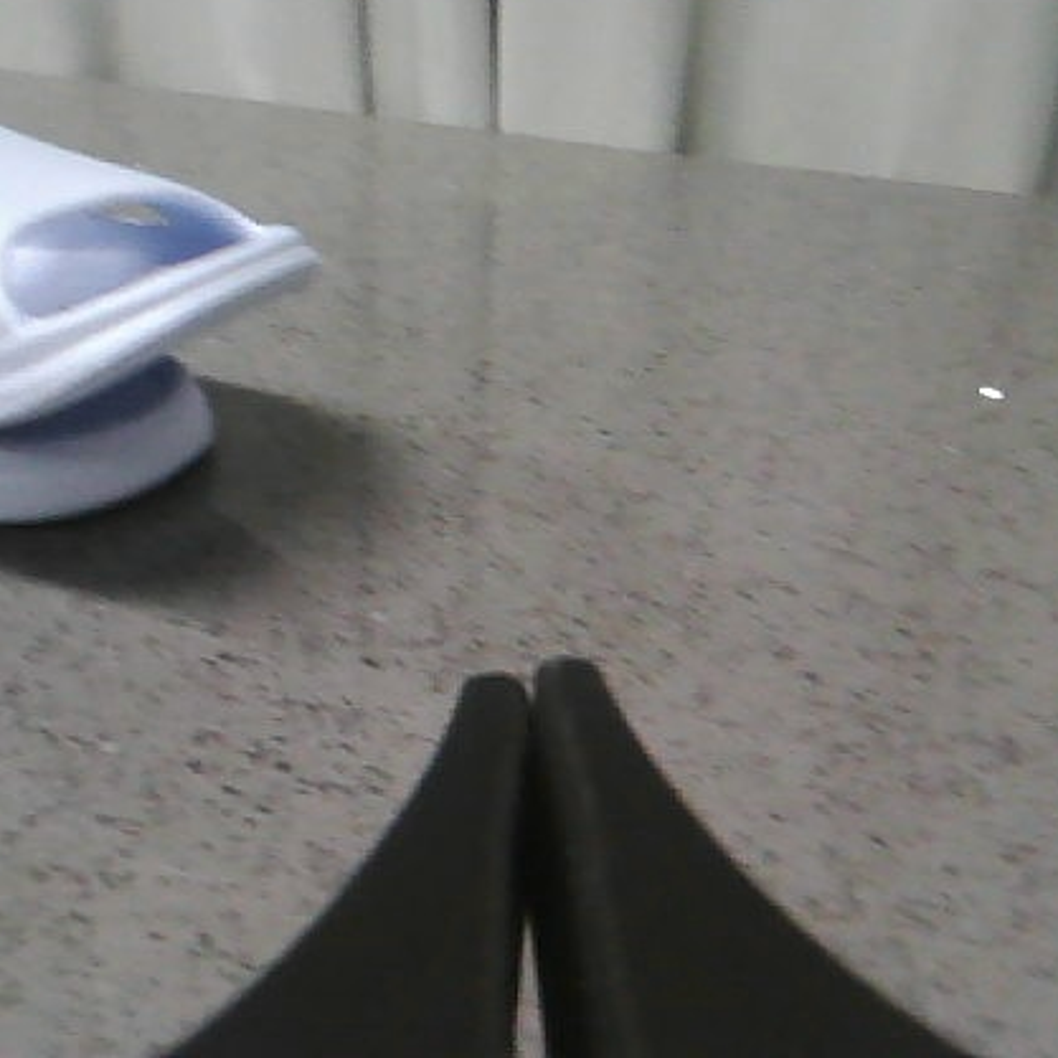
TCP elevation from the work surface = 9.9 centimeters
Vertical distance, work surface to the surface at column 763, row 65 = 4.2 centimeters
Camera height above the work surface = 18.4 centimeters
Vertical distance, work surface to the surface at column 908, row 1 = 7.6 centimeters
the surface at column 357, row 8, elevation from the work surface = 5.2 centimeters
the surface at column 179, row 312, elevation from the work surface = 7.5 centimeters
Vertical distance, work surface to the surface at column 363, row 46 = 3.3 centimeters
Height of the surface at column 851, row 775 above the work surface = 0.0 centimeters
